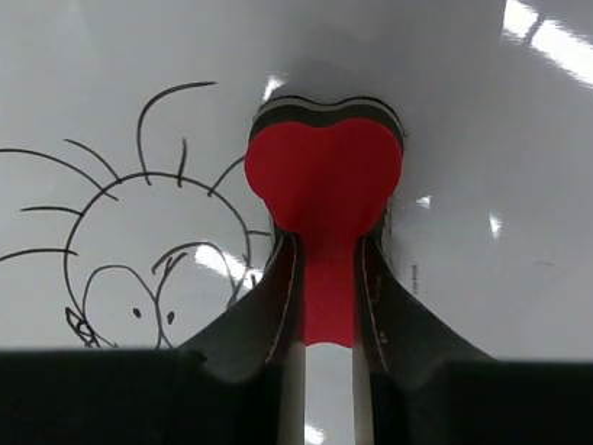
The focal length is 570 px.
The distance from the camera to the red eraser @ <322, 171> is 5.3 in.
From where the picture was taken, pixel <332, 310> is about 6.2 in away.
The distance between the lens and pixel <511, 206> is 6.0 in.
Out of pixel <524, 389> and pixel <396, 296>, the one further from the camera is pixel <396, 296>.
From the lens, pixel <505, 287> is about 6.5 in away.
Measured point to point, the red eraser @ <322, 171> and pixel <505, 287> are 2.8 in apart.
